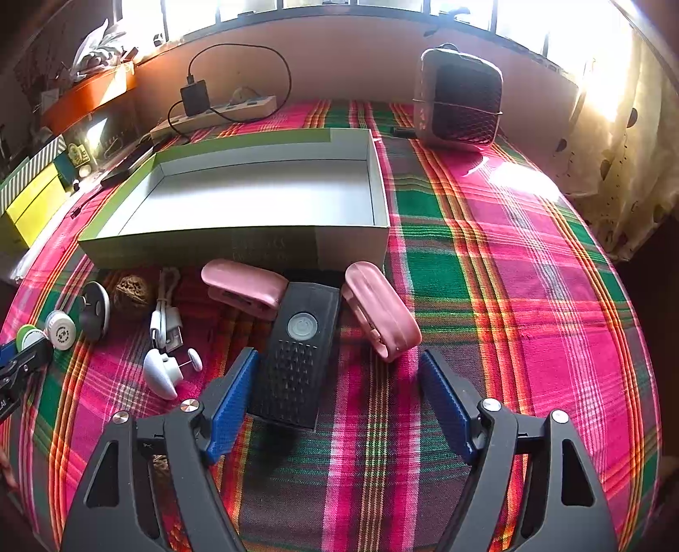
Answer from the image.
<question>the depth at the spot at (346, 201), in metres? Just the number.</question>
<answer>0.197</answer>
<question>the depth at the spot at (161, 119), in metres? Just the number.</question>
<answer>0.435</answer>
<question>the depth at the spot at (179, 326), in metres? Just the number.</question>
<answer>0.127</answer>
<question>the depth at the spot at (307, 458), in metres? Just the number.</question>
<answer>0.094</answer>
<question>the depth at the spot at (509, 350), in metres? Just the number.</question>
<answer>0.121</answer>
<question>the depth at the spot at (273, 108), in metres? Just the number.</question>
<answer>0.379</answer>
